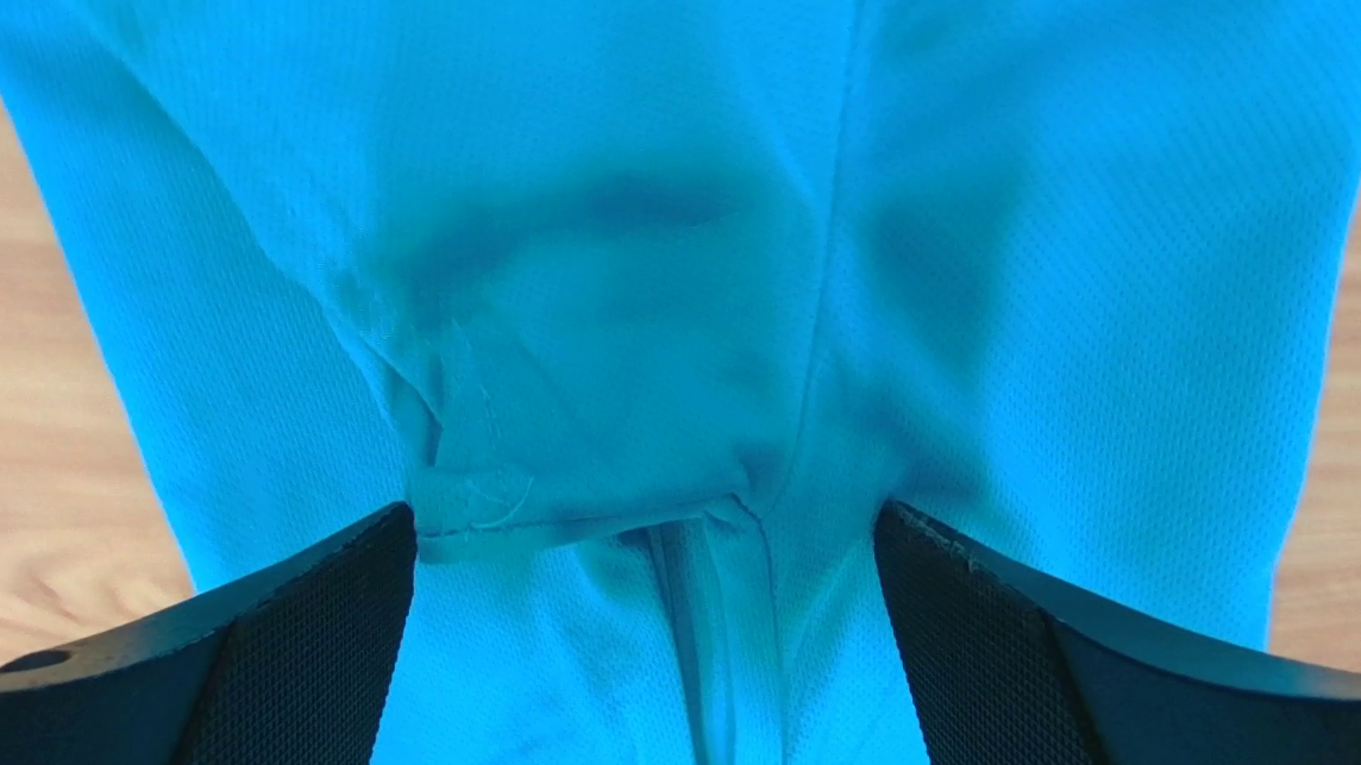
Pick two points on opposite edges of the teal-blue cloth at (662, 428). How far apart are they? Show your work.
Real size ≈ 22.3 cm
Edges: (133, 428), (1311, 428)
Apparent size = 1311 - 133 = 1178 px
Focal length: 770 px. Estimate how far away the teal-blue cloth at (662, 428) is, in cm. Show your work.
Depth = focal length · real size / apparent size = 770 · 22.3 / 1178 = 14.6 cm
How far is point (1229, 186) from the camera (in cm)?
12.4
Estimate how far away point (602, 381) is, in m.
0.141
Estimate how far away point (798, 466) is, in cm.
14.4
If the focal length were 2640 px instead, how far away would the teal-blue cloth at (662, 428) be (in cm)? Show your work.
Depth = focal length · real size / apparent size = 2640 · 22.3 / 1178 = 50.0 cm
